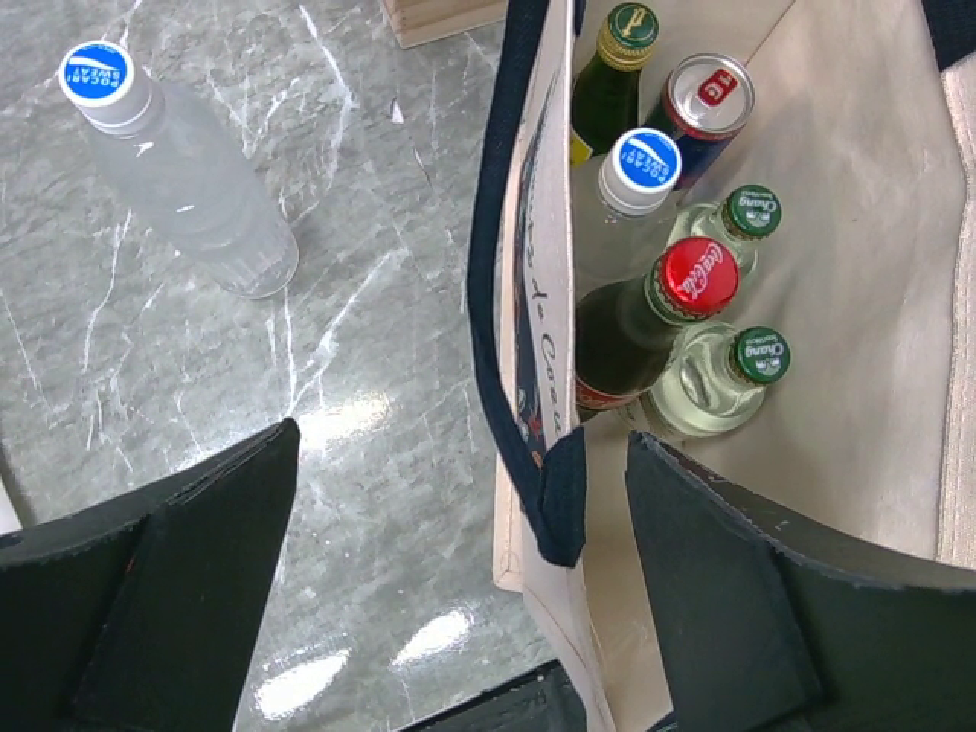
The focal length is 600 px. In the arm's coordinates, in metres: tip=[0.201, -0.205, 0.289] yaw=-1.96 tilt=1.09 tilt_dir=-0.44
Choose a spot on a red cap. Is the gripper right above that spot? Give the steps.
Red cap: at (699, 270)
Spot straight below the gripper: (438, 476)
Error right in the image ≈ 0.079 m
Error up in the image ≈ 0.060 m
Image right, in the arm's axes = (cos(yaw), sin(yaw)) = (cos(-1.96), sin(-1.96)) = (-0.379, -0.925)
Image up, in the arm's axes = (-sin(yaw), cos(yaw)) = (0.925, -0.379)
Move = error right × image right + error up × image up = 0.079 × (-0.379, -0.925) + 0.060 × (0.925, -0.379) = (0.026, -0.096) m
Goal = tip + move = (0.201, -0.205) + (0.026, -0.096) = (0.227, -0.301) m
Distance to move = √(0.026² + (-0.096)²) = 0.099 m
Lined up (within 0.02 m)? 0.099 ≥ 0.02, so no
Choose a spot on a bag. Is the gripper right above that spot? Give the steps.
Bag: at (859, 133)
Spot straight below the gripper: (438, 476)
Error right in the image ≈ 0.192 m
Error up in the image ≈ 0.159 m
Image right, in the arm's axes = (cos(yaw), sin(yaw)) = (cos(-1.96), sin(-1.96)) = (-0.379, -0.925)
Image up, in the arm's axes = (-sin(yaw), cos(yaw)) = (0.925, -0.379)
Move = error right × image right + error up × image up = 0.192 × (-0.379, -0.925) + 0.159 × (0.925, -0.379) = (0.074, -0.238) m
Goal = tip + move = (0.201, -0.205) + (0.074, -0.238) = (0.275, -0.443) m
Distance to move = √(0.074² + (-0.238)²) = 0.249 m
Lined up (within 0.02 m)? 0.249 ≥ 0.02, so no
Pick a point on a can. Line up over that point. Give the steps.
Can: at (706, 102)
Spot straight below the gripper: (438, 476)
Error right in the image ≈ 0.141 m
Error up in the image ≈ 0.206 m
Image right, in the arm's axes = (cos(yaw), sin(yaw)) = (cos(-1.96), sin(-1.96)) = (-0.379, -0.925)
Image up, in the arm's axes = (-sin(yaw), cos(yaw)) = (0.925, -0.379)
Move = error right × image right + error up × image up = 0.141 × (-0.379, -0.925) + 0.206 × (0.925, -0.379) = (0.137, -0.208) m
Goal = tip + move = (0.201, -0.205) + (0.137, -0.208) = (0.338, -0.413) m
Distance to move = √(0.137² + (-0.208)²) = 0.249 m
Lined up before the move (within 0.02 m)? 0.249 ≥ 0.02, so no
